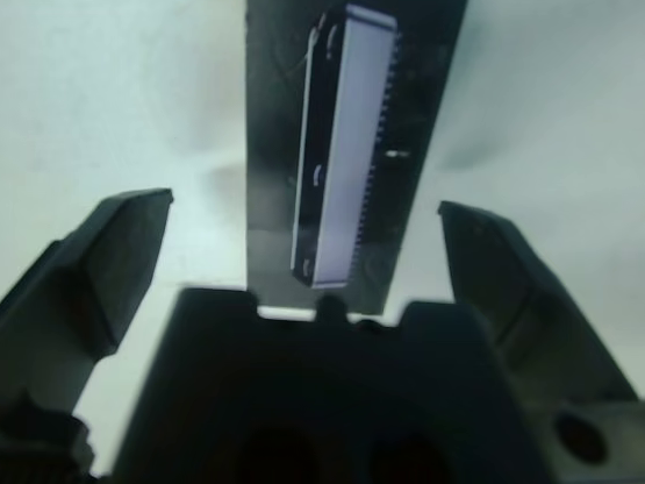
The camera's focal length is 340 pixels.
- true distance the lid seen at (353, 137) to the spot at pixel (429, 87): 0.024 m
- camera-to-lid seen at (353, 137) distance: 0.099 m
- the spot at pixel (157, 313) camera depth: 0.161 m
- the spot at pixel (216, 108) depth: 0.114 m
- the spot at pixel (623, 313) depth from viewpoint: 0.178 m
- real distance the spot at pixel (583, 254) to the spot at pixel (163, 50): 0.185 m
